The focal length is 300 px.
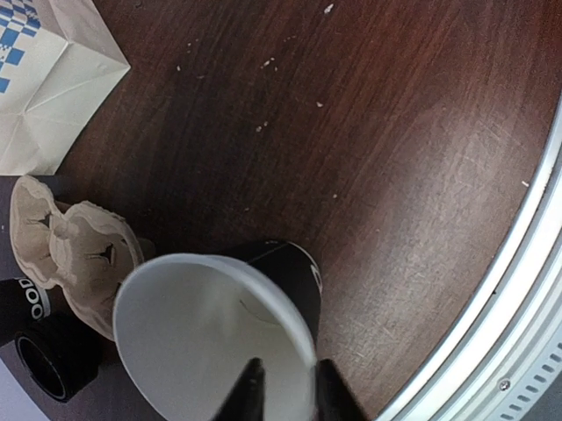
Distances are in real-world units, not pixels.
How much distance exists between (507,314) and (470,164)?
0.372 ft

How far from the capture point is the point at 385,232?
0.605ft

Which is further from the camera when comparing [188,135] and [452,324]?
[188,135]

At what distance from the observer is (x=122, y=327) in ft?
0.355

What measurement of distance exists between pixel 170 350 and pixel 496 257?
208 millimetres

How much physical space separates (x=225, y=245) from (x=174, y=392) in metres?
0.114

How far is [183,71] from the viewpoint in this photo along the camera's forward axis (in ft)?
0.671

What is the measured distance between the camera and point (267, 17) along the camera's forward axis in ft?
0.608

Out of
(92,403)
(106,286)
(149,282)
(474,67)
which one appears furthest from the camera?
(92,403)

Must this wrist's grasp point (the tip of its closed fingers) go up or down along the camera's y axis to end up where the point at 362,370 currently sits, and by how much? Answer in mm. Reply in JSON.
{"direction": "down", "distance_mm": 60}

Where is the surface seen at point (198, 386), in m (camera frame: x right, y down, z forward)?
(-0.045, 0.082, 0.126)

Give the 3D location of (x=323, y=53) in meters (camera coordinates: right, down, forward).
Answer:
(0.024, -0.115, 0.180)

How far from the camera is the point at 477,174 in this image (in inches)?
6.54

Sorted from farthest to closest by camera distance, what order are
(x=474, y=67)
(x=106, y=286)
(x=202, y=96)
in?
(x=106, y=286) > (x=202, y=96) > (x=474, y=67)

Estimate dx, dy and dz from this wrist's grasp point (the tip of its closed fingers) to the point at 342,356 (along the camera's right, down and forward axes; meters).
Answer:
(0.038, 0.048, 0.107)

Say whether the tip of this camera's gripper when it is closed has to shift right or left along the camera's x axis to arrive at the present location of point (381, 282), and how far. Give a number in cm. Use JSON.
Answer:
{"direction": "right", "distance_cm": 6.1}

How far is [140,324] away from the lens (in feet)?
0.379

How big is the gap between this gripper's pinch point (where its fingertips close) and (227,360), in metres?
0.065

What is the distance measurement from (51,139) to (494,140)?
0.368m

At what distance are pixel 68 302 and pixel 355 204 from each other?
0.833ft

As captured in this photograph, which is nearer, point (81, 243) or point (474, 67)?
point (474, 67)

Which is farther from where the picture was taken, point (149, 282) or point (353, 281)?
point (353, 281)

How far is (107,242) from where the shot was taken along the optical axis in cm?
23.2

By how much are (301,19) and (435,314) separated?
23.0cm

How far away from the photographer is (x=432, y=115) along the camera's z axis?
169 mm

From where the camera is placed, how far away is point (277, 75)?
189mm

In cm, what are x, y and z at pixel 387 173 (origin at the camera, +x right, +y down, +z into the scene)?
(6.3, -3.0, 18.0)
